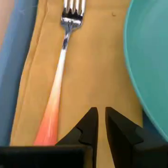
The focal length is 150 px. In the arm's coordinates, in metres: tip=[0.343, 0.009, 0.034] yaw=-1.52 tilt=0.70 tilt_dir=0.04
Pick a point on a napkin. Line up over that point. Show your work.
Napkin: pixel (94, 61)
Going straight down, the gripper lands at: (97, 116)
Gap right in the image ≈ -0.001 m
Gap up in the image ≈ 0.055 m
Image right, in the arm's axes = (cos(yaw), sin(yaw)) = (cos(-1.52), sin(-1.52)) = (0.051, -0.999)
Image up, in the arm's axes = (-sin(yaw), cos(yaw)) = (0.999, 0.051)
Move = gap right · image right + gap up · image up = -0.001 · (0.051, -0.999) + 0.055 · (0.999, 0.051) = (0.055, 0.004) m
Goal = tip + move = (0.343, 0.009) + (0.055, 0.004) = (0.398, 0.013) m
Length of the move = √(0.055² + 0.004²) = 0.055 m
Already lined up (within 0.02 m)? 0.055 ≥ 0.02, so no
